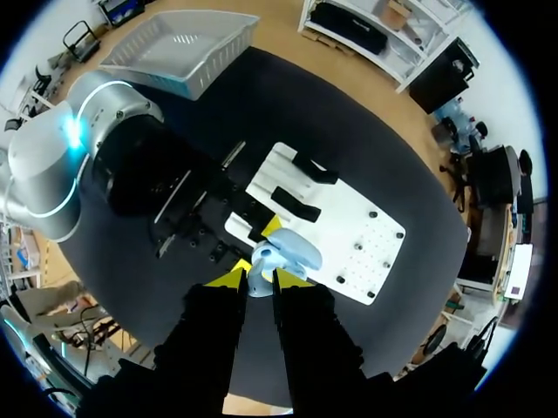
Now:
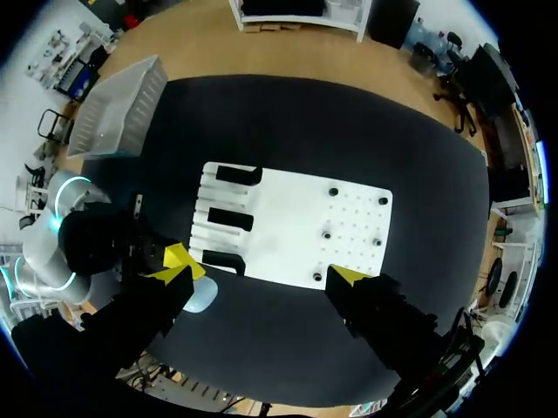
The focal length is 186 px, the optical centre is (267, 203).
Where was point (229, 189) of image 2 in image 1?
[295, 176]
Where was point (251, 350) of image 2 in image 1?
[249, 339]
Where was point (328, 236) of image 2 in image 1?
[358, 248]
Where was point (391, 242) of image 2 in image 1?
[393, 269]
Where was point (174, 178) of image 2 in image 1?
[235, 141]
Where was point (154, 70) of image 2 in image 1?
[249, 29]
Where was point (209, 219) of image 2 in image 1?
[272, 197]
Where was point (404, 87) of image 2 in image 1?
[418, 146]
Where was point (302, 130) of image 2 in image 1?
[364, 155]
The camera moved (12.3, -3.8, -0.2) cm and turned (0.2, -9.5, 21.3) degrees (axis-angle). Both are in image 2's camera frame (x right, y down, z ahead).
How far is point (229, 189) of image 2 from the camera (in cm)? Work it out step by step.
In image 1: (295, 176)
Lens distortion: small
Corrected for the turn = (295, 176) rotated by (-0.2, 9.5, -21.3) degrees = (315, 161)
Disparity in x = 315 - 229 = 86 px
Pixels from centre = 315 - 267 = 48 px
Depth = (focal length × move right - pixels from centre × move ahead) / disparity = (186 × 12.3 - 48 × (-0.2)) / 86 = (2287.8 - (-9.6)) / 86 = 2297.4 / 86 = 26.7 cm
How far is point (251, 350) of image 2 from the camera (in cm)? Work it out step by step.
In image 1: (249, 339)
Lens distortion: too large to triangulate
Depth by eye ≈ 24.7 cm
